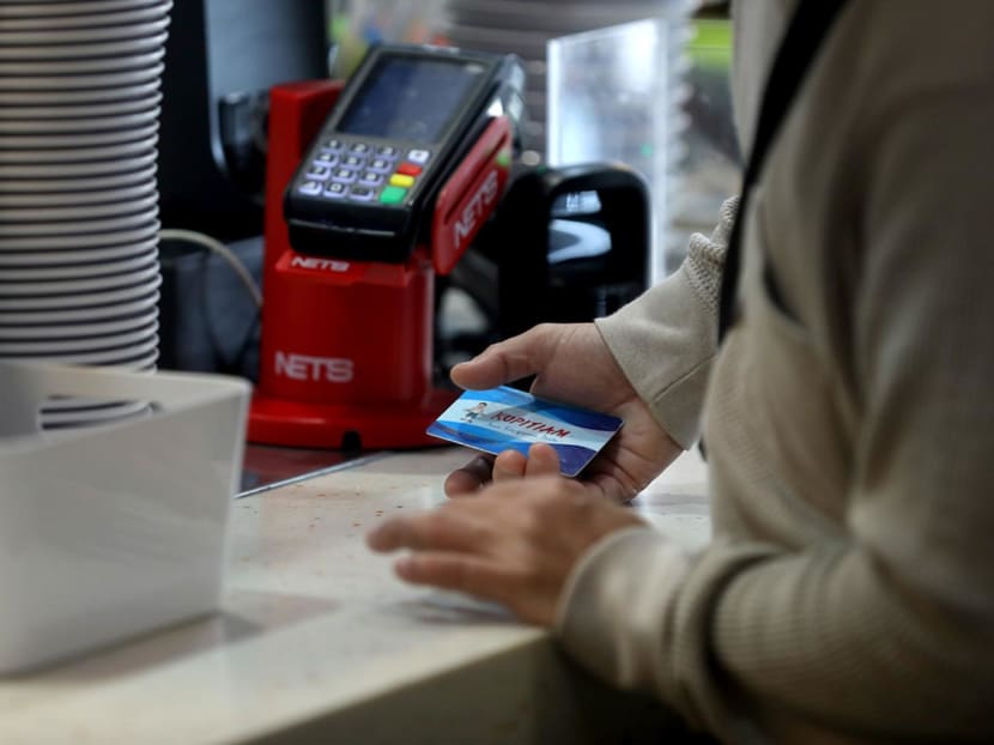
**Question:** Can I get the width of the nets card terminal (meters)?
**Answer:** Roughly 0.08 metres

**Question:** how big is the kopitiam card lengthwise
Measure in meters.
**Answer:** Roughly 0.10 metres

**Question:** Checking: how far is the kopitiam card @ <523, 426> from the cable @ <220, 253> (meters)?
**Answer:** Roughly 0.31 metres

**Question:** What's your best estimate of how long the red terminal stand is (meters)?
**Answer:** Roughly 0.21 metres

